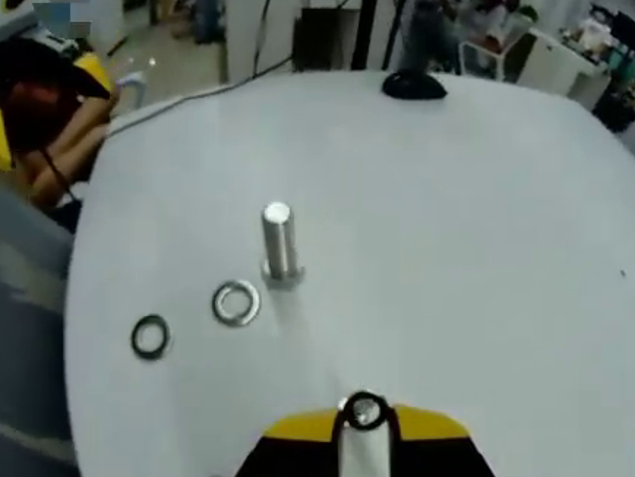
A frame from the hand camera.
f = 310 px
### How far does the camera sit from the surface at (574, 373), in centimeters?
Depth: 17.8 centimeters.

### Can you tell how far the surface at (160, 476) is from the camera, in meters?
Roughly 0.137 meters from the viewpoint.

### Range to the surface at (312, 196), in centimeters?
About 28.5 centimeters from the camera.

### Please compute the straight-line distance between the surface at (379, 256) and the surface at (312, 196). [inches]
About 3.4 inches apart.

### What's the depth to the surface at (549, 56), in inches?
Maybe 73.4 inches.

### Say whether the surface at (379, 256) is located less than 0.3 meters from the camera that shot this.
yes

